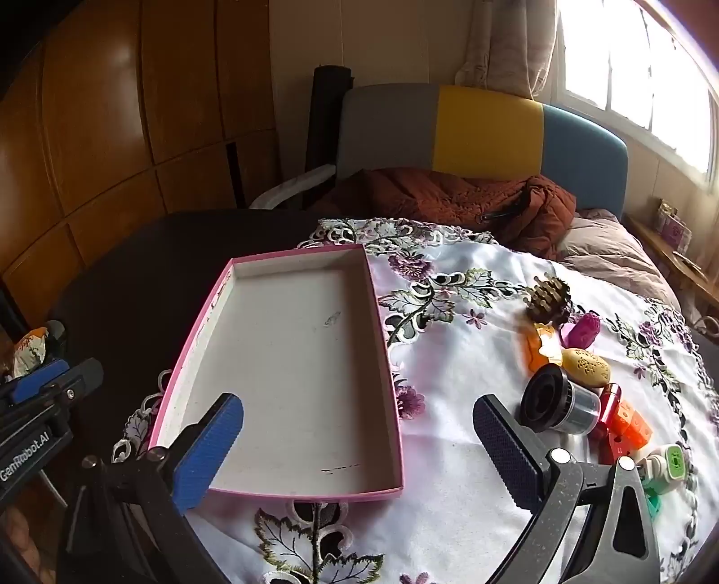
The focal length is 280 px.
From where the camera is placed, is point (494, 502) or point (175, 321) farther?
point (175, 321)

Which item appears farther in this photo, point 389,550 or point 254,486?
point 254,486

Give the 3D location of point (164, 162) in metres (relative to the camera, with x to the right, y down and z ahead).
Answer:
(-0.719, -0.563, 0.720)

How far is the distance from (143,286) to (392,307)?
0.43 m

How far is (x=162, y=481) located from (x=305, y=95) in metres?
1.55

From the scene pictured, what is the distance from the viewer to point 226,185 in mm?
1055

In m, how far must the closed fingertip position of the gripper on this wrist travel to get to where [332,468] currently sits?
0.09

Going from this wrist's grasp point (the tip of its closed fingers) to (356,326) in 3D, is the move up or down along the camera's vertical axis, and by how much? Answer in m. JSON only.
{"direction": "up", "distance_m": 0.024}

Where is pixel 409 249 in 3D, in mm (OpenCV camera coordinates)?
(78, -97, 405)

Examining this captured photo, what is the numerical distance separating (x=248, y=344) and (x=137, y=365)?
0.512 ft

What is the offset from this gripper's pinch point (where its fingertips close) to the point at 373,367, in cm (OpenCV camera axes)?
(1.2, 1.1, 11.1)

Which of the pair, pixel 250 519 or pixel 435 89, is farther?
pixel 435 89

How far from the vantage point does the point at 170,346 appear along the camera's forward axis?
0.28m

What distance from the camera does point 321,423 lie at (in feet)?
0.67

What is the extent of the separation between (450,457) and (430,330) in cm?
14.1

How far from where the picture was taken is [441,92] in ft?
2.31

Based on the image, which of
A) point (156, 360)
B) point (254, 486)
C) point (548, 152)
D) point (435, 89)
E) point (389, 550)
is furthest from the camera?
point (435, 89)

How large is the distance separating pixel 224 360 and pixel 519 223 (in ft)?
2.19

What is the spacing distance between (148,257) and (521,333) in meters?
0.69

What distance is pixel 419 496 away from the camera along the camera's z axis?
158mm

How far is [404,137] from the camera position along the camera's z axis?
82.7cm

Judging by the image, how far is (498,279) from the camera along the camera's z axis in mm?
350

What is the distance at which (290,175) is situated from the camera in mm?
1400

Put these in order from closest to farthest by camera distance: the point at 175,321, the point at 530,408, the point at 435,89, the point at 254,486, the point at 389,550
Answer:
the point at 389,550 → the point at 254,486 → the point at 530,408 → the point at 175,321 → the point at 435,89

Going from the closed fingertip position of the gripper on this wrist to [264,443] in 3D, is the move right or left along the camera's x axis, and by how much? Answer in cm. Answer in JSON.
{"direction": "left", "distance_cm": 7.4}

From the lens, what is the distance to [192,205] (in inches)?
36.42

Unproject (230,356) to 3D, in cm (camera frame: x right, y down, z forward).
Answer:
(-13.0, 4.3, 25.8)
